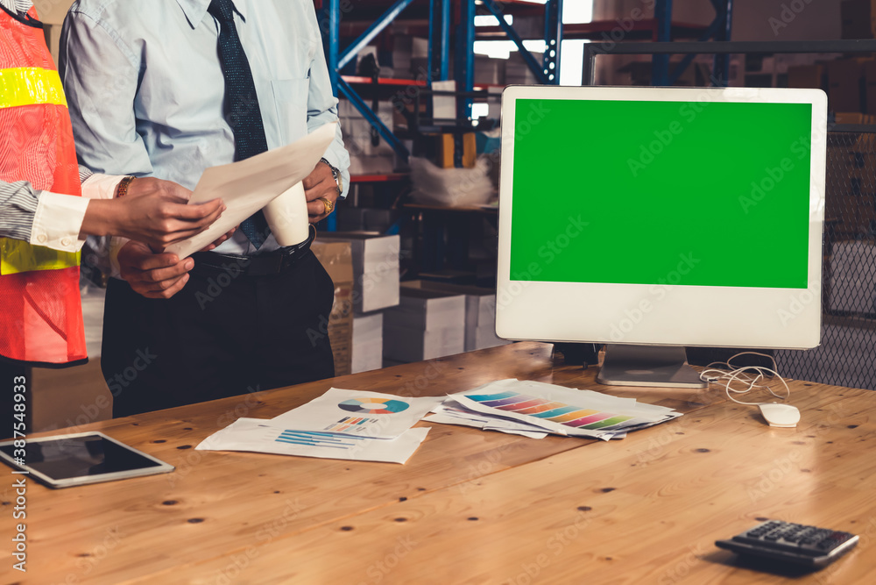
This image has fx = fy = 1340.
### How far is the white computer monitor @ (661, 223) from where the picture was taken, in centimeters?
Looks like 215.8 centimeters.

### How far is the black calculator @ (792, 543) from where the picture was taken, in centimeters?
Looks like 149.8 centimeters.

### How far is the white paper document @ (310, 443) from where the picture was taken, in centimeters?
Looks like 181.8 centimeters.

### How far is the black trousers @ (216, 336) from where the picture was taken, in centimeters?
Looks like 227.3 centimeters.

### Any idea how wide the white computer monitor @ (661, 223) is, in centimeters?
About 52.0 centimeters across.

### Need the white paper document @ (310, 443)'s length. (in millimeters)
That's around 290 millimeters.

